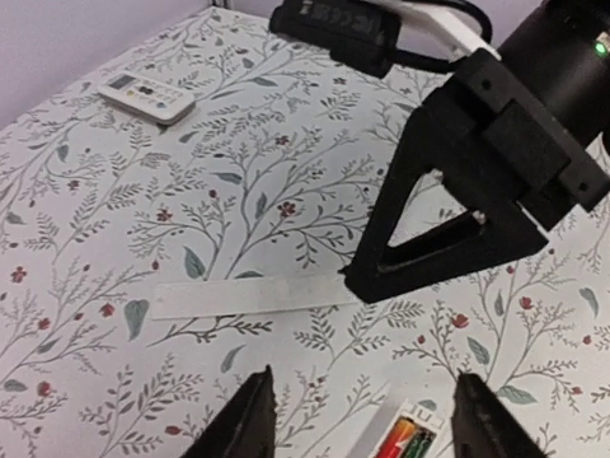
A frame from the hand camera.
To be in line with the white strip near (261, 294), the fingertips should slide 7 centimeters to the left.
To be in line with the white remote control near (154, 99), the fingertips should slide 22 centimeters to the left.
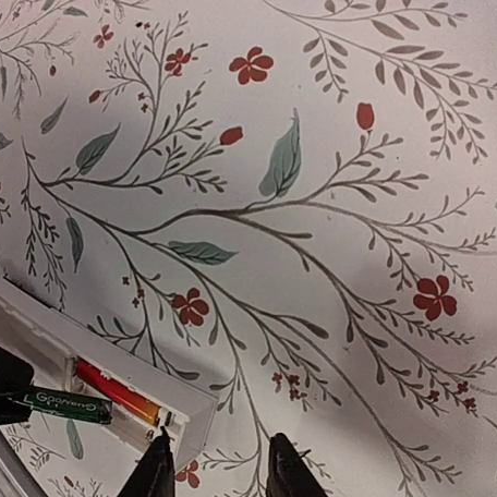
To be in line with the green battery near (61, 403), the fingertips should slide 6 centimeters to the left.
